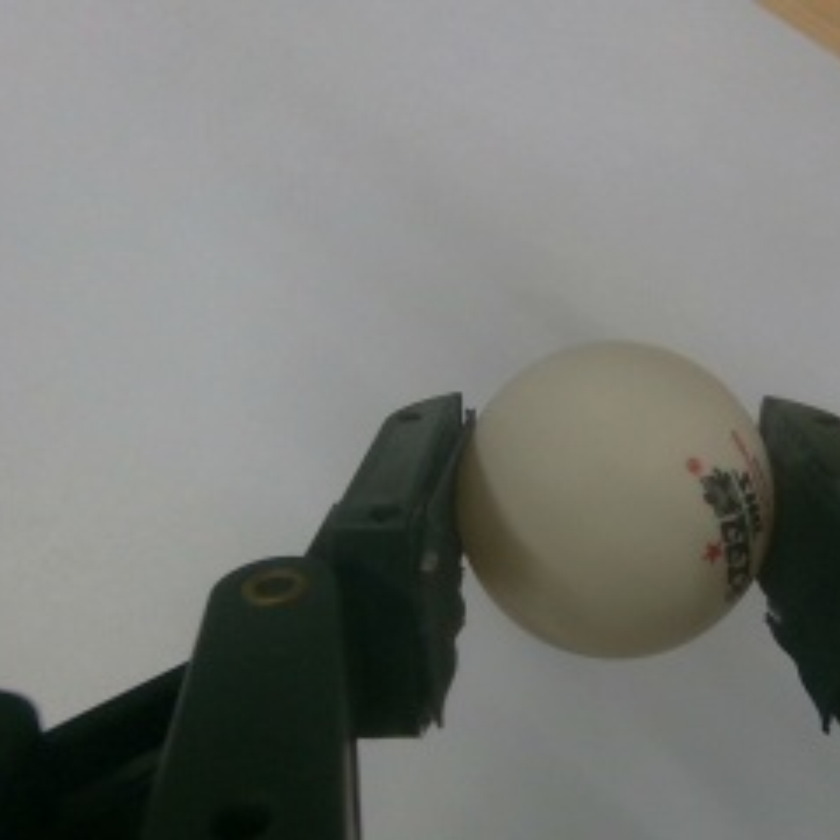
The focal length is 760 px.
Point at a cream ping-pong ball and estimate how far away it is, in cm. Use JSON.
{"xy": [558, 551], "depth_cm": 8.1}
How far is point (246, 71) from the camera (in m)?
0.26
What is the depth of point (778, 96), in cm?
27.9
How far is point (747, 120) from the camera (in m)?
0.27
